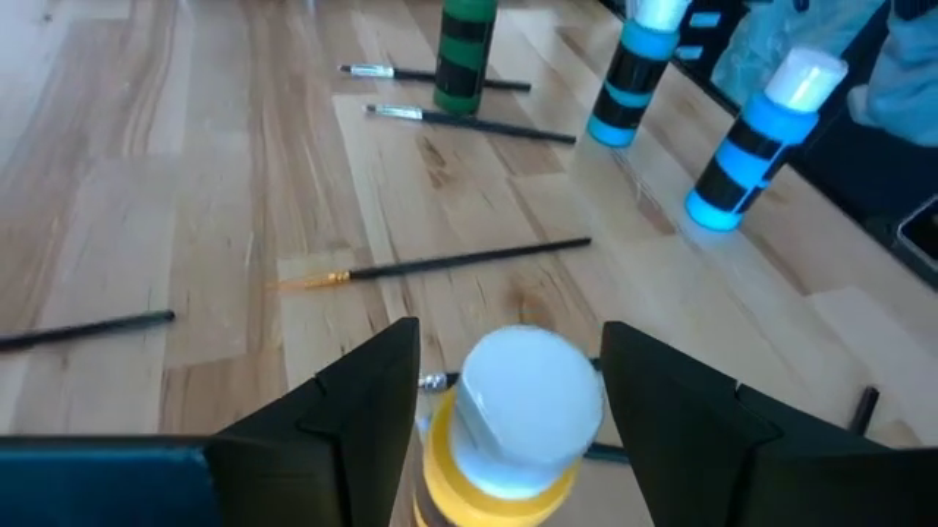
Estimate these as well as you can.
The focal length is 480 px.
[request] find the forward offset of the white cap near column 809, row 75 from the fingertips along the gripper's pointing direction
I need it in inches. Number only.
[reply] 5.6
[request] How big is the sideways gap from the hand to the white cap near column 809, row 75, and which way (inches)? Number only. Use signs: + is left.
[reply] -5.8
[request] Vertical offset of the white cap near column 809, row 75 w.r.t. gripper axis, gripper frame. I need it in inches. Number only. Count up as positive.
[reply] 2.6
